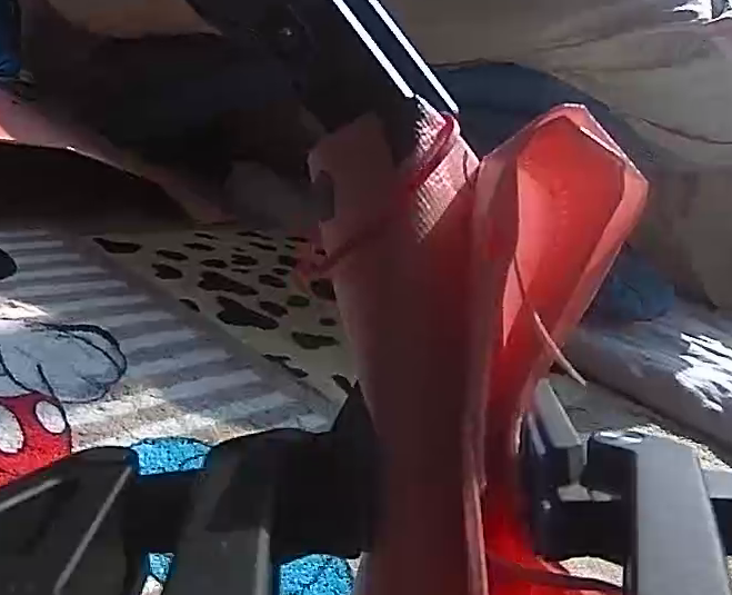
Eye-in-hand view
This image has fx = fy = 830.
1. What margin of depth does pixel column 569, row 92 have over pixel column 181, row 362, in cm? Reply in plain English.
27.1 cm.
2. How far is pixel column 555, row 453 from me, looking through this camera, in cm? Reply in plain English.
About 10.6 cm.
3. Quick one: depth of pixel column 462, row 316, in cm? Reply in plain English.
The camera is 10.9 cm from pixel column 462, row 316.
4. What's the camera's distance to pixel column 475, row 190, in cm? Reply in plain English.
Its depth is about 11.4 cm.
5. Please tell me the depth of pixel column 682, row 350 as seen from the camera. In cm, please. Reply in plain English.
Its depth is about 59.4 cm.
6. Pixel column 569, row 92 to pixel column 555, row 453, how far, in cm? Reply in plain English.
The distance is about 62.2 cm.
7. Depth reading at pixel column 433, row 28, in cm? Reply in plain English.
Somewhere near 64.9 cm.
